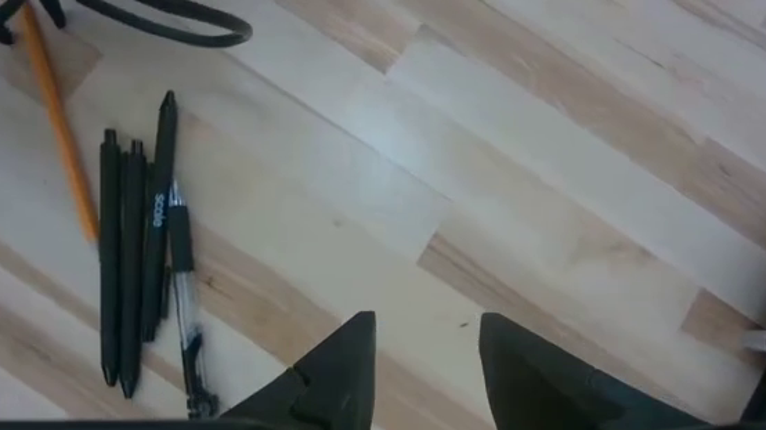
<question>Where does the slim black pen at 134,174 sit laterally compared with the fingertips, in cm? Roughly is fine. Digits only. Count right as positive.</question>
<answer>-16</answer>
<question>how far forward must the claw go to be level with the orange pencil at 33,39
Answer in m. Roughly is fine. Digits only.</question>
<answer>0.20</answer>
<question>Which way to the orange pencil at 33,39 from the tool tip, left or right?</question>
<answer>left</answer>
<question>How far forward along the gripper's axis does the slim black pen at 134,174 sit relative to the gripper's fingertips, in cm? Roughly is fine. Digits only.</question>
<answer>16</answer>
